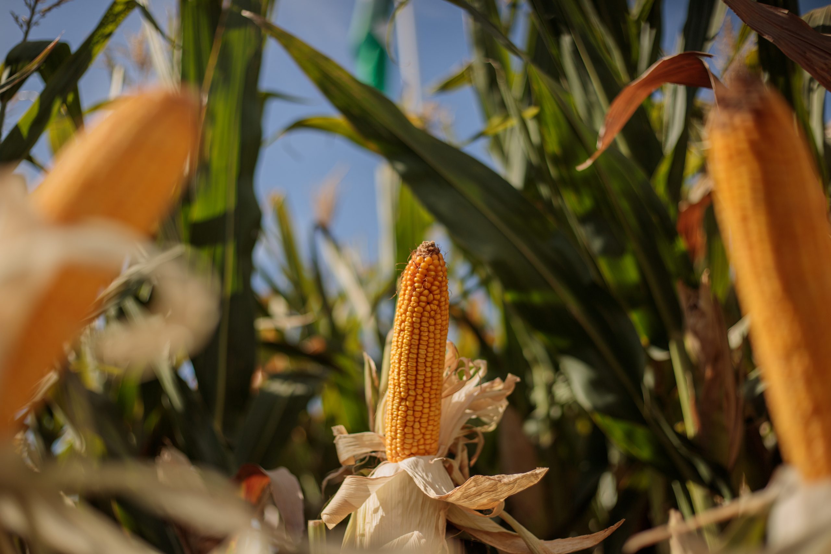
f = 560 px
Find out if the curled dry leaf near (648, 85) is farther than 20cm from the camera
Yes.

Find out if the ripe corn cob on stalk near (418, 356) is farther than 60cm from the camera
No.

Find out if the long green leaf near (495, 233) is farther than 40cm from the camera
Yes.

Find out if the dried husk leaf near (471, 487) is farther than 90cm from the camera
No.

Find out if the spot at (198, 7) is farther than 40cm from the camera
Yes.

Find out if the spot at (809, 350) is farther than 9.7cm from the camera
Yes.

